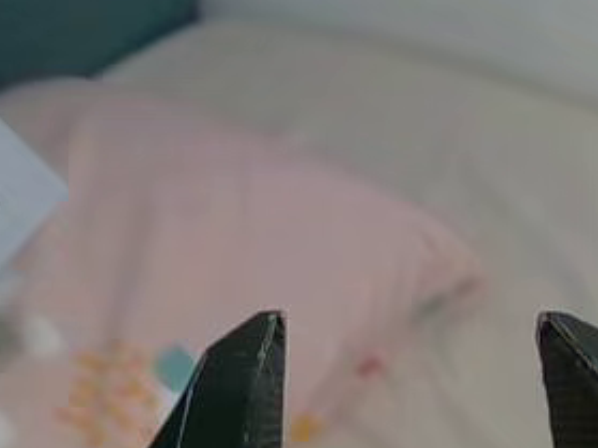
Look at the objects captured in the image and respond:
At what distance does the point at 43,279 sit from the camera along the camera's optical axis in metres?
0.43

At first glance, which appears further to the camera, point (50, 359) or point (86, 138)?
point (86, 138)

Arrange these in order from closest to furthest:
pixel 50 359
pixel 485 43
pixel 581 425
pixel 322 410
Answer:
pixel 581 425 < pixel 50 359 < pixel 322 410 < pixel 485 43

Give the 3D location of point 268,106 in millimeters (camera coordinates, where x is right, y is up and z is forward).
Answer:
(-28, 112, 836)

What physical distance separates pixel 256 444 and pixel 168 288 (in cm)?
37.3

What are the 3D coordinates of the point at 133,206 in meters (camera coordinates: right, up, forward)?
(-0.091, 0.010, 0.491)

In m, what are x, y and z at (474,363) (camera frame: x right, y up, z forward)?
(0.117, -0.092, 0.575)

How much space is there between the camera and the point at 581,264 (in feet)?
2.22

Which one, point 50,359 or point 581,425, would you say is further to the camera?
point 50,359

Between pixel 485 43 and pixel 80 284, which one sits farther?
pixel 485 43

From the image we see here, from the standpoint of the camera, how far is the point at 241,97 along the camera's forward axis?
84.8 cm

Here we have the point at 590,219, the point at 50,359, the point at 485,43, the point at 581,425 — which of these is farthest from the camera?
the point at 485,43

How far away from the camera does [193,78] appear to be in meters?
0.87

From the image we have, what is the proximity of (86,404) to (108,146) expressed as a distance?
19.2 cm

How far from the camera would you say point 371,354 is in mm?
544

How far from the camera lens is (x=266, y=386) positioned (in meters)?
0.10

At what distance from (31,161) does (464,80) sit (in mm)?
713

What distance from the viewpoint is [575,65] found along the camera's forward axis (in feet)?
2.85

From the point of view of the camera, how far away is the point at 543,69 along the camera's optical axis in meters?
0.89

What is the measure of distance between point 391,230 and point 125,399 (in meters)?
0.23

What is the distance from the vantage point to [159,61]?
896mm

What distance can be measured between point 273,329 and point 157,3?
0.86 meters

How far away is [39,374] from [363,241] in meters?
0.22
